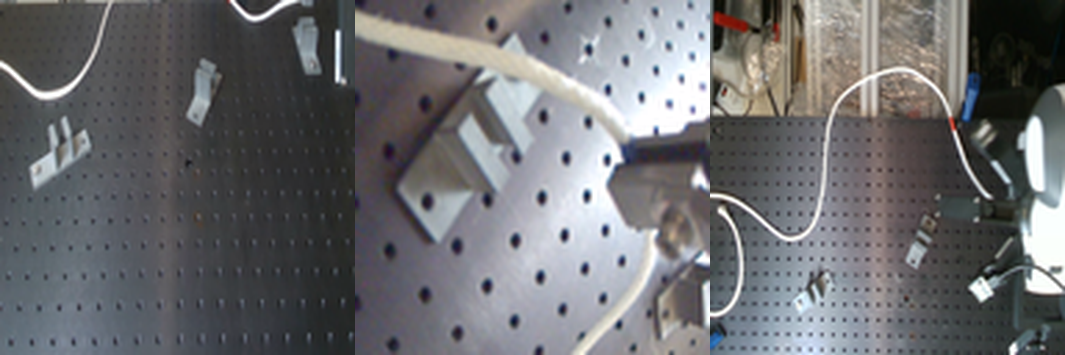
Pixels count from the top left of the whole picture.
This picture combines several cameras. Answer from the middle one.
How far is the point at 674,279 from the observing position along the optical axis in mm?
307

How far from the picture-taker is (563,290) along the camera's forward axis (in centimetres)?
24.0

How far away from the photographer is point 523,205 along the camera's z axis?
0.221 meters

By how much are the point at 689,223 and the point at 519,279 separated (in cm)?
13.3

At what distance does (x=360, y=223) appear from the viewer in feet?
0.554

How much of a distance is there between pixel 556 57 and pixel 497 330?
4.98 inches

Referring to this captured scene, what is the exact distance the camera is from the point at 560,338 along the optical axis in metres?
0.239

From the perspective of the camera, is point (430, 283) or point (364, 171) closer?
point (364, 171)

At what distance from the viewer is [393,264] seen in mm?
178

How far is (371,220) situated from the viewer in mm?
172

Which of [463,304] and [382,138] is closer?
[382,138]

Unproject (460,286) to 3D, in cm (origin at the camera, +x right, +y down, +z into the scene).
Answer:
(-3.8, 4.3, 20.0)

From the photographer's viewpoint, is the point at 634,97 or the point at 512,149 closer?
the point at 512,149

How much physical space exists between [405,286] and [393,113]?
6.4cm

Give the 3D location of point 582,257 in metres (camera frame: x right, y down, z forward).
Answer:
(0.032, 0.039, 0.248)

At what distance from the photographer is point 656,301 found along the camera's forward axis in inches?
11.60

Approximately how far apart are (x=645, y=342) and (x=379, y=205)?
219 mm
